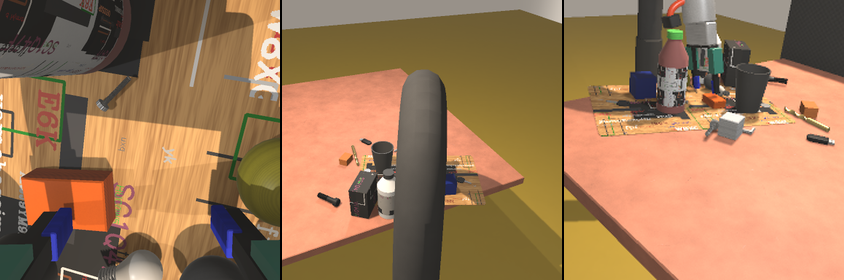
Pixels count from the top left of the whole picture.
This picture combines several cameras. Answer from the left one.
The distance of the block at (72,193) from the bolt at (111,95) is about 0.057 m.
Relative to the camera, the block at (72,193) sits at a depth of 0.153 m.
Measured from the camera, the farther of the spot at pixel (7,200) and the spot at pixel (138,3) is the spot at pixel (7,200).
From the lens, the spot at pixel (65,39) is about 0.087 m away.
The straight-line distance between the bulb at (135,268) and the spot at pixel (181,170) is 0.059 m.
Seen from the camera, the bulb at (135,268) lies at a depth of 0.153 m.
